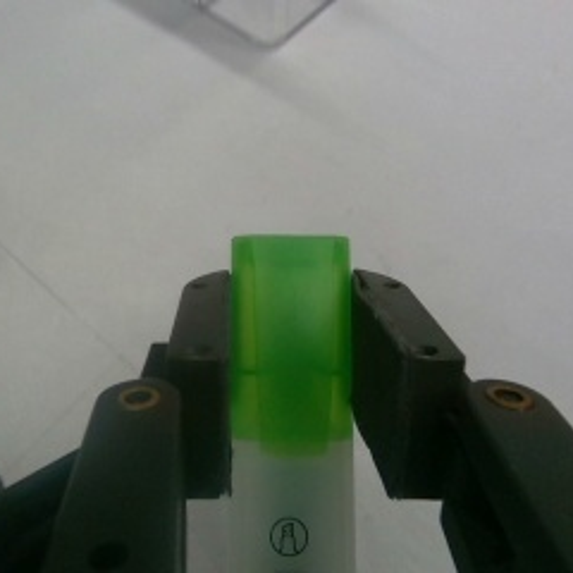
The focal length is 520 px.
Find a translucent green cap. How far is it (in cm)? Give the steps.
Pixel: (290, 268)
Endpoints: (290, 237), (290, 454)
Apparent size = 454 - 237 = 217 px
True size ~ 3.9 cm
Depth = focal length * true size / apparent size = 520 * 3.9 / 217 = 9.3 cm
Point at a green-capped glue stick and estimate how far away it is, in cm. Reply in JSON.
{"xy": [292, 481], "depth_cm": 9.2}
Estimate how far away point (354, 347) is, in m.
0.09
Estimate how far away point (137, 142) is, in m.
0.21
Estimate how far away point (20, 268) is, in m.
0.19
